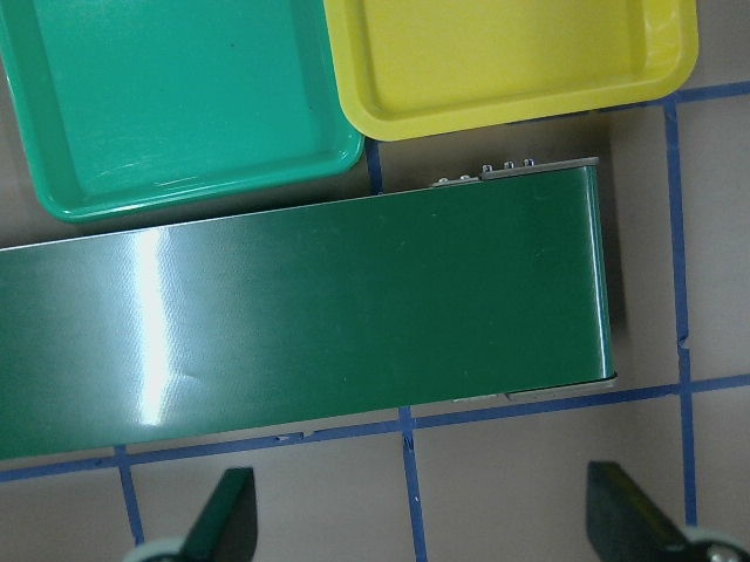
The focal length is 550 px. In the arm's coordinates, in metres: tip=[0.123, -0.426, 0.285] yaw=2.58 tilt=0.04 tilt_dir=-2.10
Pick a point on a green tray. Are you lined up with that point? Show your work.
Green tray: pixel (165, 102)
Where the gripper would land: (396, 340)
Offset right in the picture: about -0.174 m
Offset up in the picture: about 0.180 m
Picture right, in the arm's axes = (cos(yaw), sin(yaw)) = (cos(2.58), sin(2.58)) = (-0.846, 0.533)
Picture up, in the arm's axes = (-sin(yaw), cos(yaw)) = (-0.533, -0.846)
Move = offset right * picture right + offset up * picture up = -0.174 * (-0.846, 0.533) + 0.180 * (-0.533, -0.846) = (0.051, -0.245) m
New position = tip + move = (0.123, -0.426) + (0.051, -0.245) = (0.174, -0.671) m
Distance to move = sqrt(0.051^2 + (-0.245)^2) = 0.250 m
Lined up (within 0.02 m)? 0.250 >= 0.02, so no
